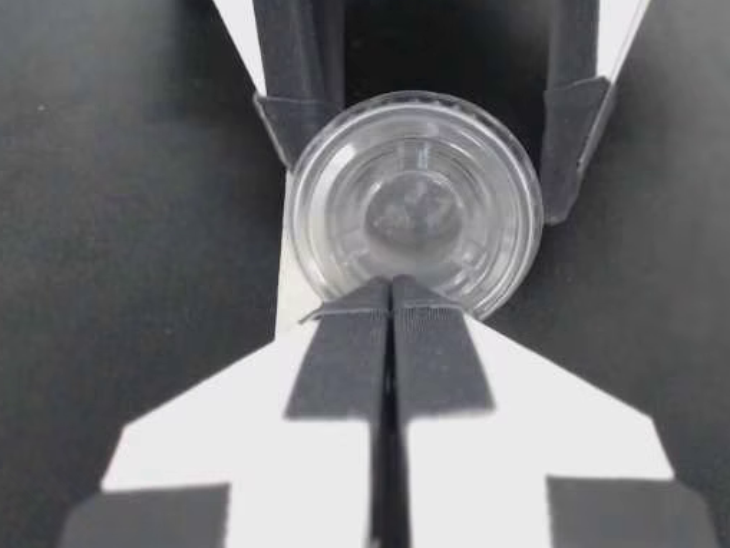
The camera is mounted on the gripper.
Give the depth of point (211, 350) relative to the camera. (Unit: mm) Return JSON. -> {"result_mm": 184}
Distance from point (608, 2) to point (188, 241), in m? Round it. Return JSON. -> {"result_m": 0.10}
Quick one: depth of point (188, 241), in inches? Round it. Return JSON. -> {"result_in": 8}
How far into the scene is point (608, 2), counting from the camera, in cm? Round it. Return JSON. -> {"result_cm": 15}
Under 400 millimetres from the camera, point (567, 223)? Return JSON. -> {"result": true}
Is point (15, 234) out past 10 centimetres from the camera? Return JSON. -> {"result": true}
